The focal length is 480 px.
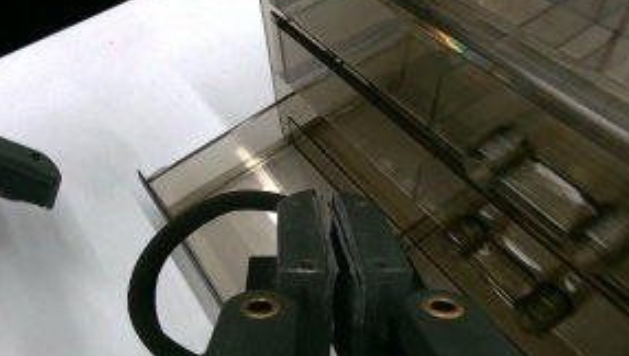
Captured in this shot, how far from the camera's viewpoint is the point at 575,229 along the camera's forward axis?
0.09m

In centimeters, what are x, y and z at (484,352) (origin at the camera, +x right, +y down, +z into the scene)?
(2.1, 2.2, 6.0)

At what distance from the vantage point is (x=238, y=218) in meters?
0.20

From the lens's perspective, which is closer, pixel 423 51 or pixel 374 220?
pixel 374 220

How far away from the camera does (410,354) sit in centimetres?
6.6

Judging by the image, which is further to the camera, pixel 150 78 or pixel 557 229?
pixel 150 78

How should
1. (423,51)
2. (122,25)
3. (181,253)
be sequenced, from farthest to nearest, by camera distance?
1. (122,25)
2. (181,253)
3. (423,51)

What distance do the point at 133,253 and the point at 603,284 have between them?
6.54 inches

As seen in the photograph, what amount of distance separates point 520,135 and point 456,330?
0.05 m

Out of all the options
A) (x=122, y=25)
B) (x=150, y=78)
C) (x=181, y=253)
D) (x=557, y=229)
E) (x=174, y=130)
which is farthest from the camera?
(x=122, y=25)

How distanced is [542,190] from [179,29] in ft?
0.81

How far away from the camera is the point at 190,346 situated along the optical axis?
171 mm

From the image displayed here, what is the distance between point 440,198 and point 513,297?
3.3 cm

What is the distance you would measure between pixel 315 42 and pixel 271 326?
116 millimetres

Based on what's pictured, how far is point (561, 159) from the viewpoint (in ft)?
0.32

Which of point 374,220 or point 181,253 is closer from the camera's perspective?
point 374,220

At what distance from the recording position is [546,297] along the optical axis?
11.7cm

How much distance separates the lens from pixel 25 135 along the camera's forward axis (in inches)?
9.58

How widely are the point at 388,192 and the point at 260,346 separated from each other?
0.370 feet

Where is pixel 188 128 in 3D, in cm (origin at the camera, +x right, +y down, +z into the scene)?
(-6.4, -2.5, 23.9)

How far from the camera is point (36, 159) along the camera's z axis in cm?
17.2

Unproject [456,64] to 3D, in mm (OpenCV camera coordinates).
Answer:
(31, -25, 110)

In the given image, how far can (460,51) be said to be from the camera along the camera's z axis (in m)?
0.11
